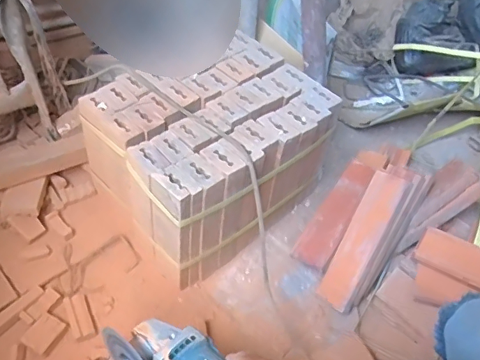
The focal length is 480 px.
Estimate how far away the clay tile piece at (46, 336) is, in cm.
73.0
